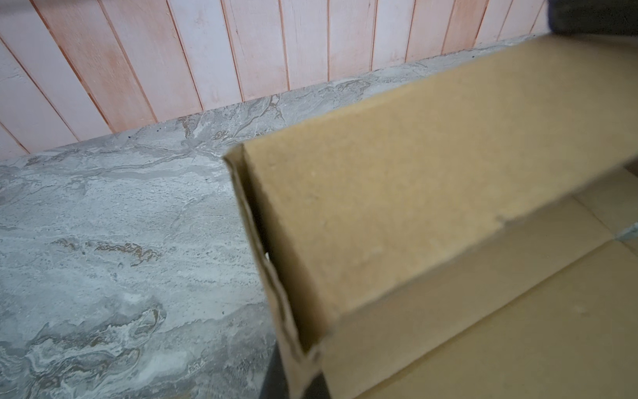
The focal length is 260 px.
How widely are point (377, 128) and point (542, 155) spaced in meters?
0.037

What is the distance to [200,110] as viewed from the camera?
398 millimetres

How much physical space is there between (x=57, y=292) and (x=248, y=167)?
270 millimetres

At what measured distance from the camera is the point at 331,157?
6.4 centimetres

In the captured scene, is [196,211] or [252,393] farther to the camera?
[196,211]

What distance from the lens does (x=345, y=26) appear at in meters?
0.403

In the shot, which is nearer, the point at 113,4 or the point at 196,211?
the point at 196,211

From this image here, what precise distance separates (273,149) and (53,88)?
1.427 feet

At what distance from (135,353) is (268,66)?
37.1 cm

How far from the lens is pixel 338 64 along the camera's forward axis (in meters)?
0.434

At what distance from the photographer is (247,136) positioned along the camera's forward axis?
346 millimetres

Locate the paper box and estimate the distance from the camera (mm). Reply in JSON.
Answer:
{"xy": [452, 202], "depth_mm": 57}

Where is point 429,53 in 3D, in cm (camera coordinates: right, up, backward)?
(19.0, 23.9, -48.4)

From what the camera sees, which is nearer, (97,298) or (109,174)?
(97,298)

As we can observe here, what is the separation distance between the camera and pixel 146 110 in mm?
368

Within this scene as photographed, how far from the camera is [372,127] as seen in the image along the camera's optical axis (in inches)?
2.75

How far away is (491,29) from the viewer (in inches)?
19.69

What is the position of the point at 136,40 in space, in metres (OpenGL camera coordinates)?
(-0.236, 0.192, -0.315)
